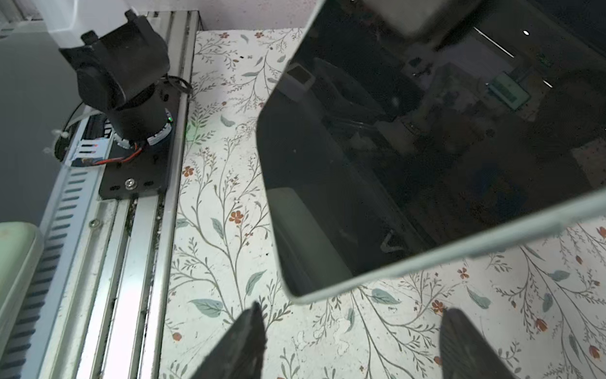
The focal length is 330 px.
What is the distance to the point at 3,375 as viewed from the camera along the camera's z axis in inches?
13.13

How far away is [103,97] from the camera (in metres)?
0.37

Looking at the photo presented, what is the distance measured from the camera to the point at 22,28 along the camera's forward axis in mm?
604

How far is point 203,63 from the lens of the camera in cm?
56.2

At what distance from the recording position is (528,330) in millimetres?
328

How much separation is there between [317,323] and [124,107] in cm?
31.0

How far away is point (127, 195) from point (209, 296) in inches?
6.03

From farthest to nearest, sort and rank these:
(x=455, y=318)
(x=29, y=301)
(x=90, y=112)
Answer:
(x=90, y=112) > (x=29, y=301) > (x=455, y=318)

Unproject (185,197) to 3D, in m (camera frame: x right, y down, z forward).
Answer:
(-0.136, 0.005, 0.423)

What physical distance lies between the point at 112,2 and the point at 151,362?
31.7 cm

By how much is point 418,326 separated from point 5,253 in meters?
0.38

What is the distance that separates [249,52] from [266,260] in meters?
0.37

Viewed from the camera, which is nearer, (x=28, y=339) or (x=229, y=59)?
(x=28, y=339)

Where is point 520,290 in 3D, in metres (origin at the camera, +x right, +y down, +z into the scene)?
(0.244, 0.106, 0.349)

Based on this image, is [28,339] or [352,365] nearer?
[352,365]

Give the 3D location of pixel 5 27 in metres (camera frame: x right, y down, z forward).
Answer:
(-0.494, -0.263, 0.606)

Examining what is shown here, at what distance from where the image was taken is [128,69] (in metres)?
0.36

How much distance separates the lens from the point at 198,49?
1.911 feet

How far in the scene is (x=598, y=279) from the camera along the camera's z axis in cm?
35.1

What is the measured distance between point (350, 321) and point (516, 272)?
201mm

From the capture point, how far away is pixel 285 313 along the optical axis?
0.35 metres

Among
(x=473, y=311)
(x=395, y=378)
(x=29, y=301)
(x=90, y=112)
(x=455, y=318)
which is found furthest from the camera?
(x=90, y=112)

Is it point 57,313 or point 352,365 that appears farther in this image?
point 57,313
